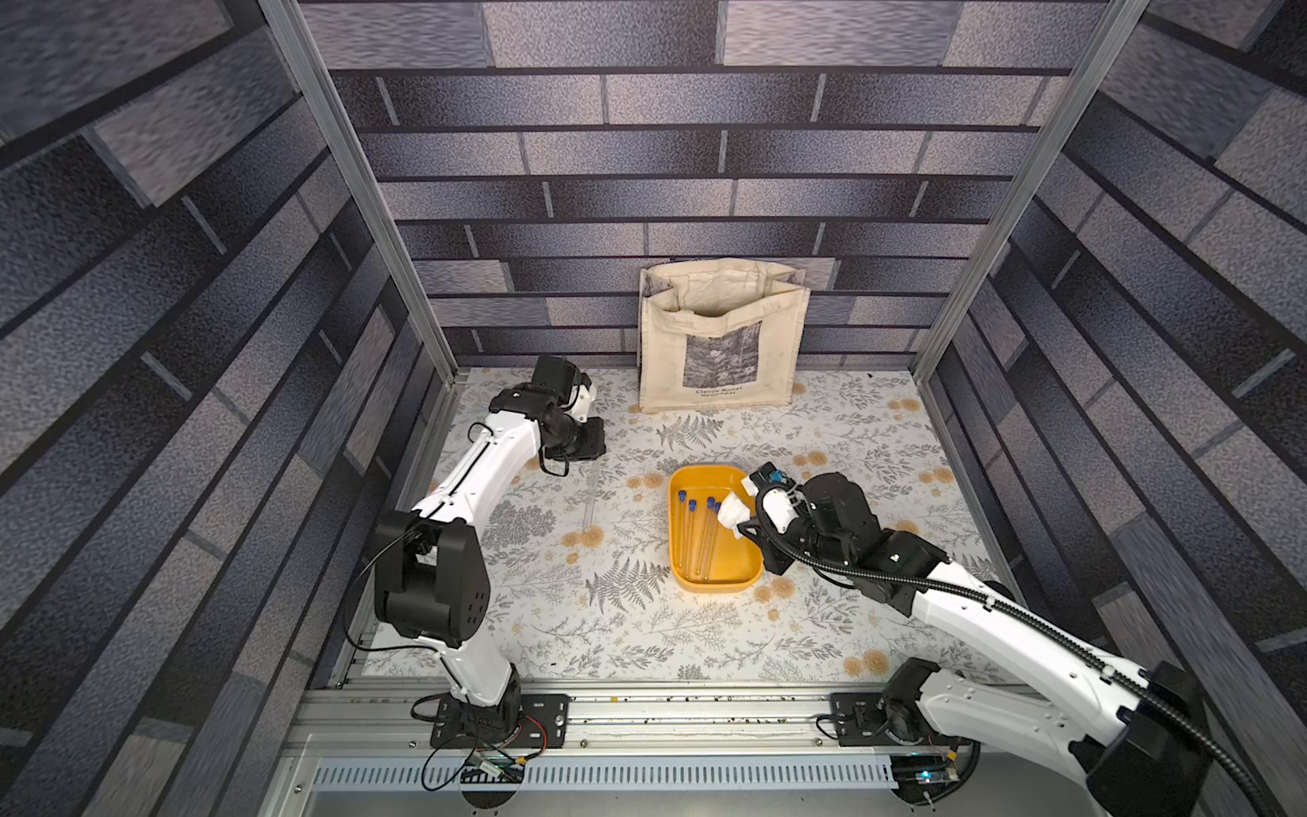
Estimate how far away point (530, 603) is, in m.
0.87
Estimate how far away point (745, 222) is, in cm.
99.0
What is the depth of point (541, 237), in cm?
100.3
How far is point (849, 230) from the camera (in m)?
1.00
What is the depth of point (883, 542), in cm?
59.4
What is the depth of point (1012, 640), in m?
0.47
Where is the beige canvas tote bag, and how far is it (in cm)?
(712, 333), 94.9 cm
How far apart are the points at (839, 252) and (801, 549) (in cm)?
67.2
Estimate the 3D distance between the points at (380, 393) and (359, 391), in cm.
6.6
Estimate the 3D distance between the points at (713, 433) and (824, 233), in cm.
47.7
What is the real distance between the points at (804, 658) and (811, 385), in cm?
62.9
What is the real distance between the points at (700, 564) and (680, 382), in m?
0.39
